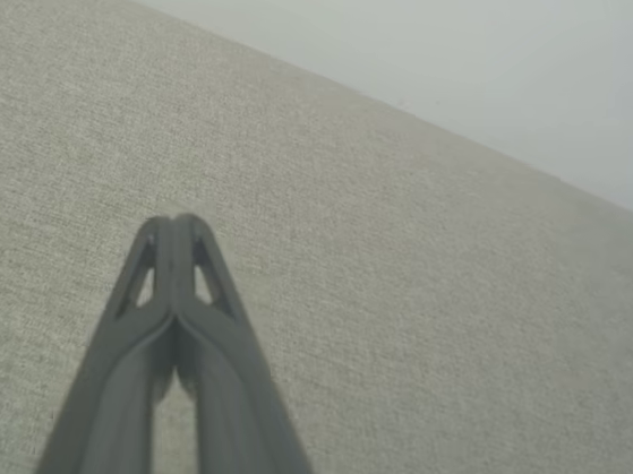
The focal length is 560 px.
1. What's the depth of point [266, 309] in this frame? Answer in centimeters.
24.7 centimeters
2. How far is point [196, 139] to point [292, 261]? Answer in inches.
3.7 inches
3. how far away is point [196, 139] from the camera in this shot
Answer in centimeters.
30.6 centimeters
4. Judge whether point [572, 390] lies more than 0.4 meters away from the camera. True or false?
false
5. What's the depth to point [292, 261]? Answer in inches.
10.8 inches
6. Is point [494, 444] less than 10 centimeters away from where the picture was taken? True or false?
false
